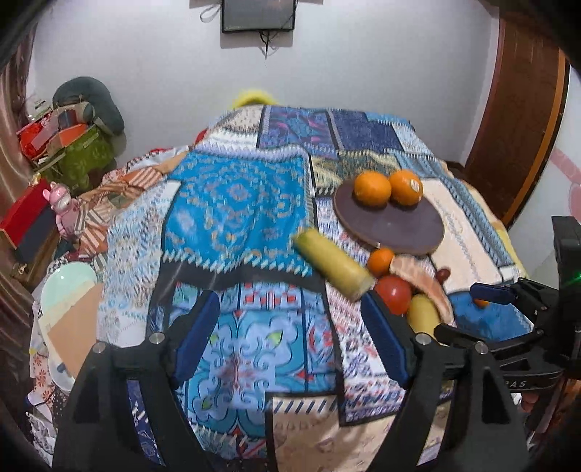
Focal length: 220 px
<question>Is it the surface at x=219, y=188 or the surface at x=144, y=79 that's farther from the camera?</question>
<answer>The surface at x=144, y=79.</answer>
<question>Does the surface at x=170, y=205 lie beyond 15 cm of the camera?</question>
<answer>Yes.</answer>
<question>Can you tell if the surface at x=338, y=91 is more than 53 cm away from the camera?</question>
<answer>Yes.</answer>
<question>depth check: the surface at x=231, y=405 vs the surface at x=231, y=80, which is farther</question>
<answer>The surface at x=231, y=80.</answer>
